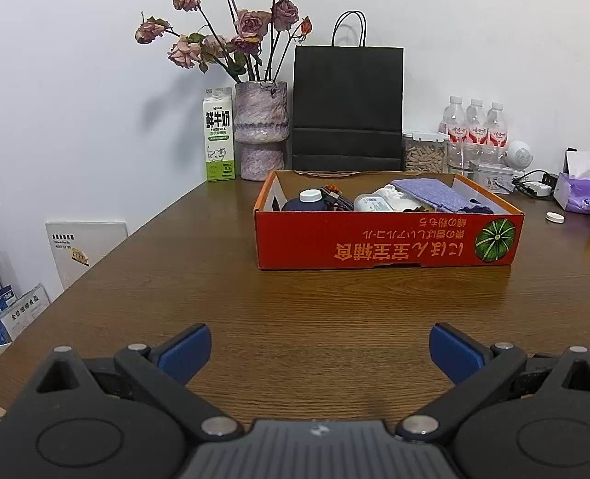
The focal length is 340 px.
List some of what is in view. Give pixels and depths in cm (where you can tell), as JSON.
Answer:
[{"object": "small white cap", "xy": [555, 217], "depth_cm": 54.5}, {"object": "purple cloth", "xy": [432, 196], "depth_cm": 44.4}, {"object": "white container", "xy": [372, 203]}, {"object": "red box", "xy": [388, 242], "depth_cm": 37.6}, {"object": "dark bottle", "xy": [308, 202]}]

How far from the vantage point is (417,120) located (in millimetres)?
831

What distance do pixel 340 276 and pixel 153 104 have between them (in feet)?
2.72

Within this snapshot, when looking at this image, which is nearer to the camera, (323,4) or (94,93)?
(323,4)

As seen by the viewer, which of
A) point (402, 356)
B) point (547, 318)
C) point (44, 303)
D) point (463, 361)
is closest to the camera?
point (463, 361)

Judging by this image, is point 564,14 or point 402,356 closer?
point 402,356

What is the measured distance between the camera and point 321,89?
73.9 cm

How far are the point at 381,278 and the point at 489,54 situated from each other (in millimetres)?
778

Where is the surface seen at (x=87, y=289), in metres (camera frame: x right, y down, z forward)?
(-0.254, 0.060, 0.362)

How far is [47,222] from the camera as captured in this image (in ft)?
3.63

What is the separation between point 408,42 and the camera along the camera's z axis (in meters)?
0.76

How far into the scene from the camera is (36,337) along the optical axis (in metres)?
0.27

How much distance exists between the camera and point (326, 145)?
78.0cm

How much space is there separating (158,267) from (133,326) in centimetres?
12.4

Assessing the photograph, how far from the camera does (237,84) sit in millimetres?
755

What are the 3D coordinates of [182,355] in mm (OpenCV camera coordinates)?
(-39, 39, 108)

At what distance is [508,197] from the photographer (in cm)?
70.0
